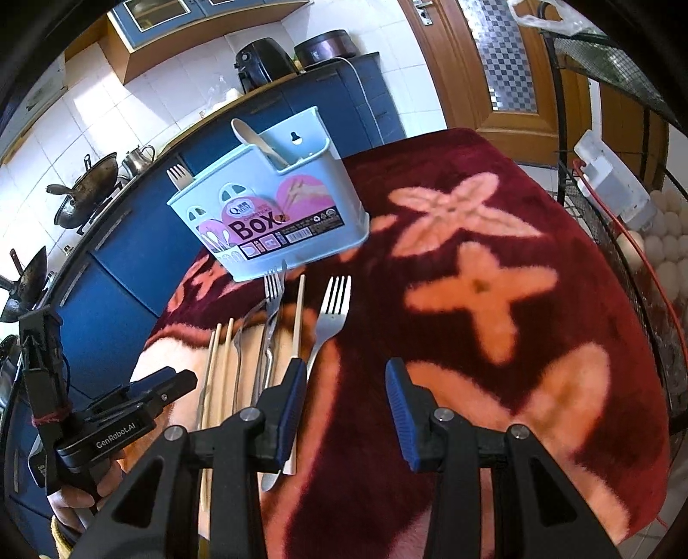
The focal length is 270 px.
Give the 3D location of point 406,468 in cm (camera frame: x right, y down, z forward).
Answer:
(3.3, 9.1, 11.7)

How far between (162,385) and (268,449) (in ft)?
0.513

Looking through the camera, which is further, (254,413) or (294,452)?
(294,452)

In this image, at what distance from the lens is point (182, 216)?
25.1 cm

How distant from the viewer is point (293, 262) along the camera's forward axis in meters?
0.288

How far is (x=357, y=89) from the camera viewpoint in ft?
3.334

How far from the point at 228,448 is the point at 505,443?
85 mm

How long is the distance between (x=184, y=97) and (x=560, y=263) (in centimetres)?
151.3

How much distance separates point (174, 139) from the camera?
0.534 meters

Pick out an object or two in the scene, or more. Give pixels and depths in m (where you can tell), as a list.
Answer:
- kettle (138, 157): 0.718 m
- wire rack (600, 66)
- light blue utensil box (275, 215): 0.240 m

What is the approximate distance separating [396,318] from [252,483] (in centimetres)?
14.6

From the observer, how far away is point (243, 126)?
21.6cm

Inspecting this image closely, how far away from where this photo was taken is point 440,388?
0.138 metres

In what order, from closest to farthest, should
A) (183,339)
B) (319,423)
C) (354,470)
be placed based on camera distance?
(354,470)
(319,423)
(183,339)

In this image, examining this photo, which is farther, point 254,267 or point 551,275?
point 254,267

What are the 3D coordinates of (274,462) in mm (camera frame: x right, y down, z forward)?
(-21, 48, 65)

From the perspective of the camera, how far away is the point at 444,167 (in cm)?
30.5

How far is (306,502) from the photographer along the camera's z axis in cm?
12.1
